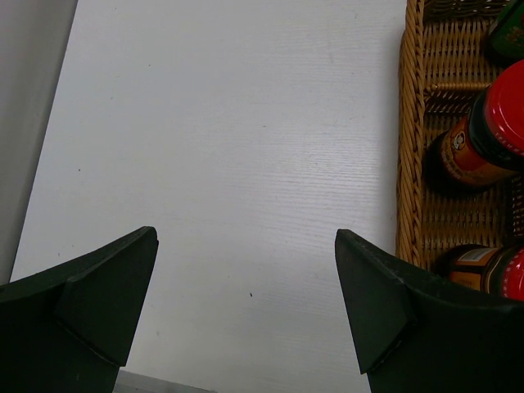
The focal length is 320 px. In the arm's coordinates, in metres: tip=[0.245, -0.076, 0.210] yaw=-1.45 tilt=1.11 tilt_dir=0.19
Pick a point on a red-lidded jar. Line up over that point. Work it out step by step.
Red-lidded jar: pixel (479, 153)
Spot straight below the gripper: (280, 255)
Error right in the image ≈ 0.151 m
Error up in the image ≈ 0.063 m
Image right, in the arm's axes = (cos(yaw), sin(yaw)) = (cos(-1.45), sin(-1.45)) = (0.121, -0.993)
Image up, in the arm's axes = (-sin(yaw), cos(yaw)) = (0.993, 0.121)
Move = error right × image right + error up × image up = 0.151 × (0.121, -0.993) + 0.063 × (0.993, 0.121) = (0.081, -0.142) m
Target = tip + move = (0.245, -0.076) + (0.081, -0.142) = (0.326, -0.218) m
Distance to move = √(0.081² + (-0.142)²) = 0.163 m
Lined up before moving (within 0.02 m)? 0.163 ≥ 0.02, so no
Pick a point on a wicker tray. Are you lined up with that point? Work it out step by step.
Wicker tray: pixel (444, 70)
Spot straight below the gripper: (280, 255)
Error right in the image ≈ 0.181 m
Error up in the image ≈ 0.193 m
Image right, in the arm's axes = (cos(yaw), sin(yaw)) = (cos(-1.45), sin(-1.45)) = (0.121, -0.993)
Image up, in the arm's axes = (-sin(yaw), cos(yaw)) = (0.993, 0.121)
Move = error right × image right + error up × image up = 0.181 × (0.121, -0.993) + 0.193 × (0.993, 0.121) = (0.214, -0.156) m
Target = tip + move = (0.245, -0.076) + (0.214, -0.156) = (0.459, -0.232) m
Distance to move = √(0.214² + (-0.156)²) = 0.265 m
Lined up (within 0.02 m)? 0.265 ≥ 0.02, so no
